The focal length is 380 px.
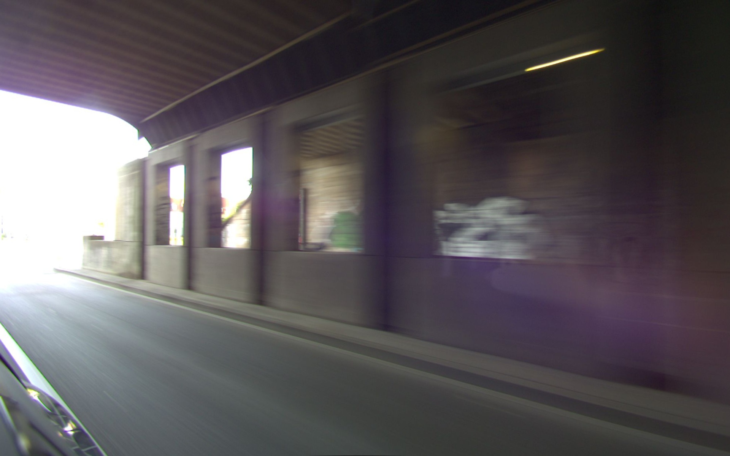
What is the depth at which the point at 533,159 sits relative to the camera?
398 inches

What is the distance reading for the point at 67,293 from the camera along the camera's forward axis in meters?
9.75

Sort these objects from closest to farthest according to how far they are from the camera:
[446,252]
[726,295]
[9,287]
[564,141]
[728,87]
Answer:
[728,87] → [726,295] → [446,252] → [564,141] → [9,287]

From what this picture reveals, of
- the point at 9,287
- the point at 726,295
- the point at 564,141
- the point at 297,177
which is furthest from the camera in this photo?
the point at 9,287

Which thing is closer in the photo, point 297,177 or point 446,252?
point 446,252

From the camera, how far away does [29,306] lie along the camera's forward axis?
7836 mm

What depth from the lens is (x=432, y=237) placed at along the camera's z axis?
16.4 feet

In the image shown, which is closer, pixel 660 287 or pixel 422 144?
pixel 660 287

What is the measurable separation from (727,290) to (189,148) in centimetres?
1027

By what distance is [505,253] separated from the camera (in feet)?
15.2

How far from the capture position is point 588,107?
13.1ft

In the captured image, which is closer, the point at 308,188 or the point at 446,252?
the point at 446,252

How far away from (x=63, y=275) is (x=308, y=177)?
12666mm

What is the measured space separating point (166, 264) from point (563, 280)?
9891 millimetres

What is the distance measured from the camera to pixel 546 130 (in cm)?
988

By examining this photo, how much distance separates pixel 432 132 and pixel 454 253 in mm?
1589

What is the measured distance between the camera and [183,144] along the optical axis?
980 cm

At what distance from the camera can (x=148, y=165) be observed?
1159 centimetres

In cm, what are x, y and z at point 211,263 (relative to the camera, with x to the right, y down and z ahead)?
(-344, 82, 881)

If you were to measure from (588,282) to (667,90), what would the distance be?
1862mm

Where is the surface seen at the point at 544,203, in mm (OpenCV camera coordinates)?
(4849, -604, 9952)

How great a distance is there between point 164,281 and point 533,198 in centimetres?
1029

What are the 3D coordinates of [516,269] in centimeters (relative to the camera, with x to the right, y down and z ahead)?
(177, 46, 427)
